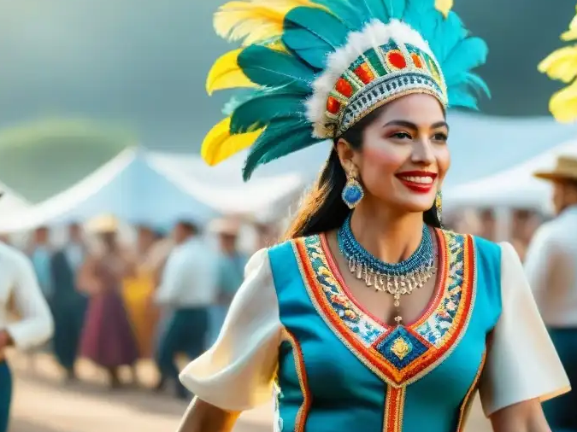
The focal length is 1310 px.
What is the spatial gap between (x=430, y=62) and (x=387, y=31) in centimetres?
13

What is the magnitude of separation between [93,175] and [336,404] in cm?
1887

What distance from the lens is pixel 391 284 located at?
9.93 feet

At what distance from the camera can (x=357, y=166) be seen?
3105 millimetres

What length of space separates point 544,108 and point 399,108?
28.4 meters

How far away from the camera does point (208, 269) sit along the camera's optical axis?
13.7 m

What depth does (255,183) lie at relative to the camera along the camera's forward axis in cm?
2037

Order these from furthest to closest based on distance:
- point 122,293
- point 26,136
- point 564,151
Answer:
1. point 26,136
2. point 122,293
3. point 564,151

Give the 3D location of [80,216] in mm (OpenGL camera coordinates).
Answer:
(-3133, -7, -19815)

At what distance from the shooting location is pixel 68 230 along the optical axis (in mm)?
19170

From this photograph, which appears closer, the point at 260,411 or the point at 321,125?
the point at 321,125

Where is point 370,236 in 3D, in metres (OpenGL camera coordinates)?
(0.19, -0.05, -3.09)

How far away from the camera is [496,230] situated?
57.9 ft

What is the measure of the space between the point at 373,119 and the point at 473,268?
1.37ft

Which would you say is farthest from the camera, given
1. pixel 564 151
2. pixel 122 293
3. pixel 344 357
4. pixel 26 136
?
pixel 26 136

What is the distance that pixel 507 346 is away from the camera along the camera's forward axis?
117 inches

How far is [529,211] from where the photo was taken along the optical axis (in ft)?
52.9

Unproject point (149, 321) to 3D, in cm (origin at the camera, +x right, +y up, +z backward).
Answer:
(-184, -140, -1734)

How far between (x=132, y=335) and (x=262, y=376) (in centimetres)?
1302

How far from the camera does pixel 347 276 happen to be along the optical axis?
3054 millimetres

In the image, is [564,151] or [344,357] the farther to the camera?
[564,151]

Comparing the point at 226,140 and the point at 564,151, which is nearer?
the point at 226,140

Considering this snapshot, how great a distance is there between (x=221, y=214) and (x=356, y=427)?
1700 centimetres
